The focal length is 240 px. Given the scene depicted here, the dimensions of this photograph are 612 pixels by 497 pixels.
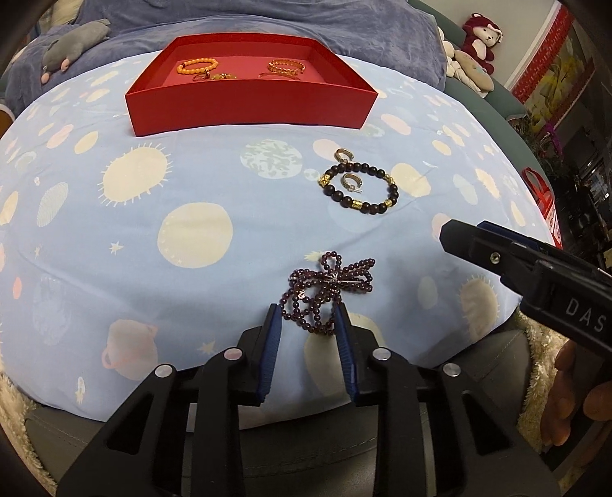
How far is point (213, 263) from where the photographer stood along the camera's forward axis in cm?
13.2

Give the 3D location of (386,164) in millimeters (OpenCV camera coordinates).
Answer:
(81, -85, 218)

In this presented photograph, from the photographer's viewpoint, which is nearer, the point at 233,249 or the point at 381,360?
the point at 381,360

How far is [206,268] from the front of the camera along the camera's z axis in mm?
129

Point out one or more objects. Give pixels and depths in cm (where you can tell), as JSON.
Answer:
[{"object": "red box", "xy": [249, 107], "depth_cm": 18.2}, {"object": "purple bead strand", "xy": [325, 294]}]

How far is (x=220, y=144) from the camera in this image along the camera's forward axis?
0.179 m

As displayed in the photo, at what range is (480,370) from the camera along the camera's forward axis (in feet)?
0.437

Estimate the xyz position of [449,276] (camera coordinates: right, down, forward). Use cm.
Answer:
(11.9, 2.3, 17.0)

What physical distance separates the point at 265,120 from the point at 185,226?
0.132 m

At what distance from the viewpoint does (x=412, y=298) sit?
15.3 cm

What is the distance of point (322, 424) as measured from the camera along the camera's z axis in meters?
0.106

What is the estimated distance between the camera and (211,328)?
0.375ft

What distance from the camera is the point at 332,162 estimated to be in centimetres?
19.8

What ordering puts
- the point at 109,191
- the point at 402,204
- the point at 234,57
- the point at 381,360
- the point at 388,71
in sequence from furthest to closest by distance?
1. the point at 388,71
2. the point at 234,57
3. the point at 402,204
4. the point at 109,191
5. the point at 381,360

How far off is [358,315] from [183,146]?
0.624 ft

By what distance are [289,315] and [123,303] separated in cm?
10.1

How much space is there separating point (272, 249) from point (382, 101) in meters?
0.314

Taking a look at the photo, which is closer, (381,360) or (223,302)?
(381,360)
